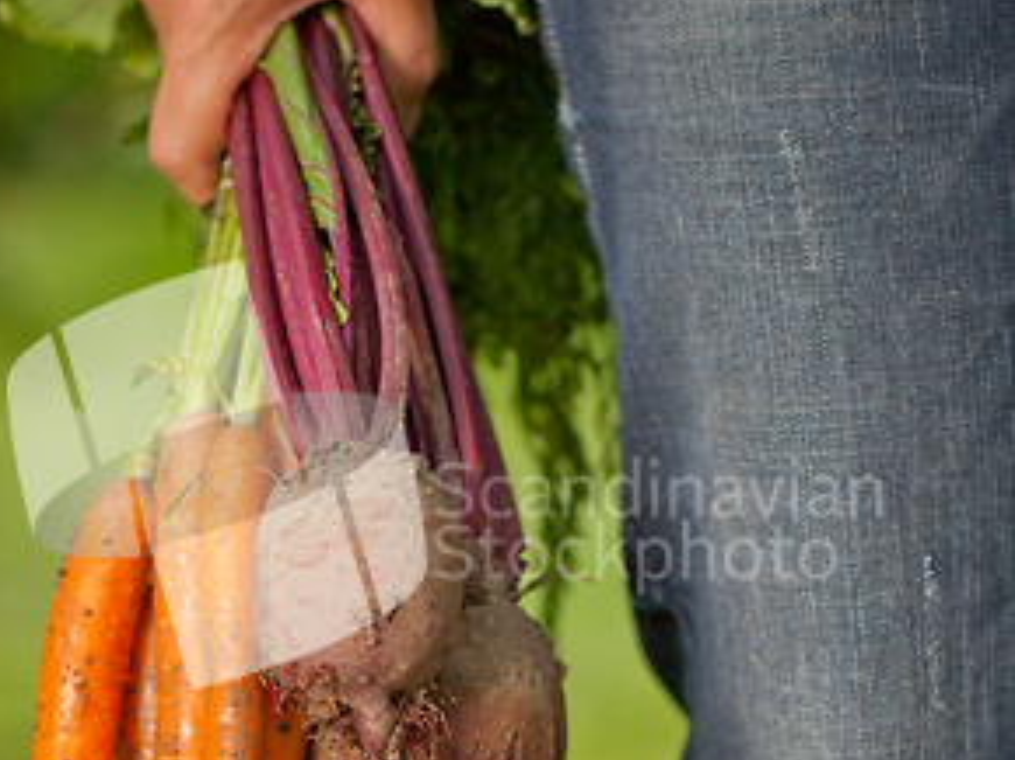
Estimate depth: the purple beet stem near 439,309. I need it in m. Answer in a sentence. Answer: The estimated depth of the purple beet stem near 439,309 from the camera is 0.470 metres.
